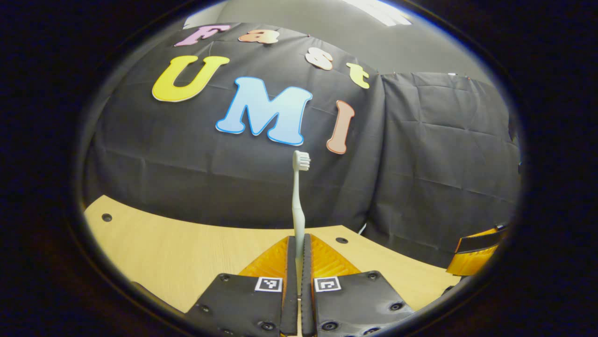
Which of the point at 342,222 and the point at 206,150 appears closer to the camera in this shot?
the point at 206,150

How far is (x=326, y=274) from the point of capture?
0.07m

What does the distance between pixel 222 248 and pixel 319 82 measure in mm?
1040

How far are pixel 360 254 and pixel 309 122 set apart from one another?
2.414 feet

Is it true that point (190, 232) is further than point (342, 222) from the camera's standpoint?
No

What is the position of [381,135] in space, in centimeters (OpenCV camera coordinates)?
(58.0, -29.6, 92.2)

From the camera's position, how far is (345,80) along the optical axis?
2.758 ft

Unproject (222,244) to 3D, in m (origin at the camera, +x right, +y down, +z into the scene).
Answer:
(-0.243, 0.251, 0.369)

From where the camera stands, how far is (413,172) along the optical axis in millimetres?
781

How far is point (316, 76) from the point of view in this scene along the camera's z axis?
2.473ft

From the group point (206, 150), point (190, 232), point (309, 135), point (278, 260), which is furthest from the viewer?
point (309, 135)

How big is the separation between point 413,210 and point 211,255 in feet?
3.60

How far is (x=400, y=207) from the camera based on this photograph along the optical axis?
32.12 inches

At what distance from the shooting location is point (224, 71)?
0.52 m

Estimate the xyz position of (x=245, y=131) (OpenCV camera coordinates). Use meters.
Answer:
(-0.245, -0.208, 0.614)

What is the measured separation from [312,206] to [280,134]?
0.46 meters

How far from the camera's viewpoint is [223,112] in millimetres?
554

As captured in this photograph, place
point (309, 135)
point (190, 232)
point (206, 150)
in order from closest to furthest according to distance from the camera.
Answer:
point (190, 232), point (206, 150), point (309, 135)

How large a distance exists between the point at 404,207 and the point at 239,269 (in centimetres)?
99.3

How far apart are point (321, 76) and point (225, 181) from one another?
89.1 centimetres

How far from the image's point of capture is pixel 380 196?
88.3 cm

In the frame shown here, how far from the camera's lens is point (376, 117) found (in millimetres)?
907
